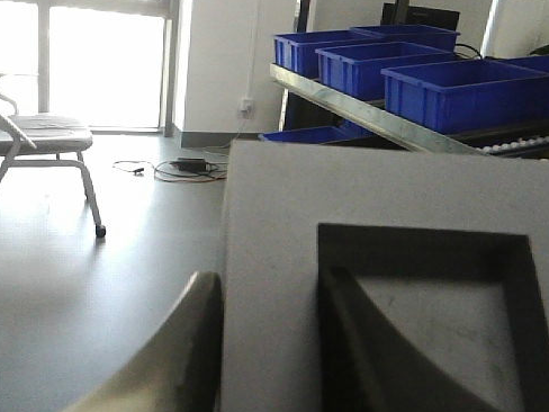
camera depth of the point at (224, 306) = 10.6 cm.
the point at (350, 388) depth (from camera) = 8.9 cm.
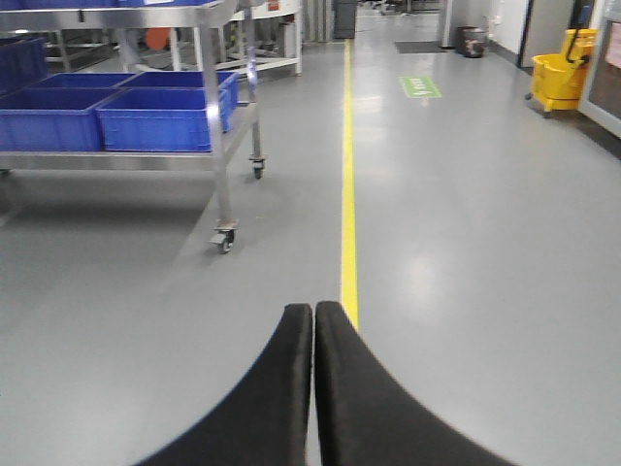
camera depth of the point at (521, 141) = 297.2 cm.
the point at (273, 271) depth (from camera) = 179.0 cm.
